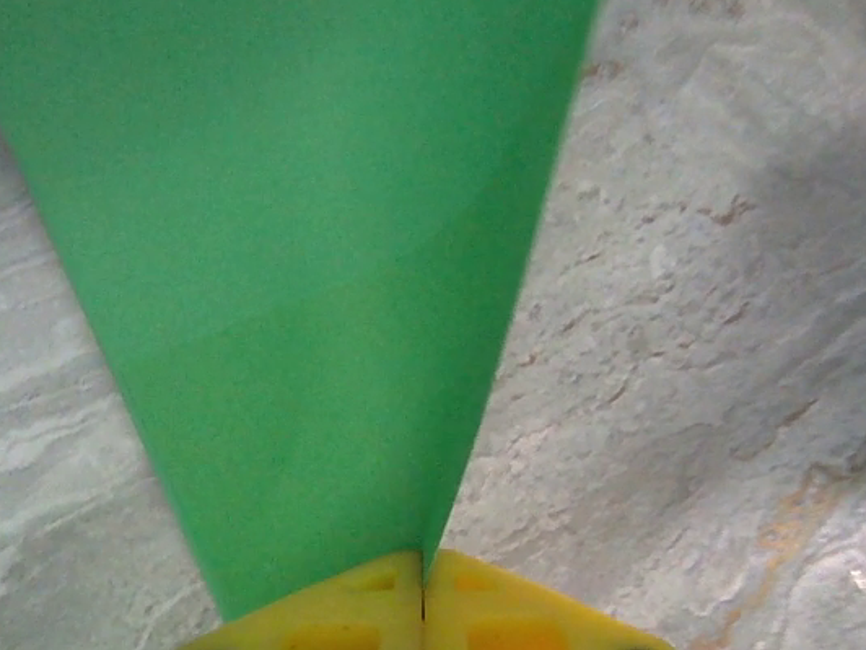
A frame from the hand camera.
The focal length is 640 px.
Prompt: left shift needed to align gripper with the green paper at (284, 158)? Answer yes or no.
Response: yes

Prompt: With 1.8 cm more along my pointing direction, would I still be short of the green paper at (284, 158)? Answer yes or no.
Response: yes

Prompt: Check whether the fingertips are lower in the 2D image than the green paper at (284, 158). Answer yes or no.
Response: yes

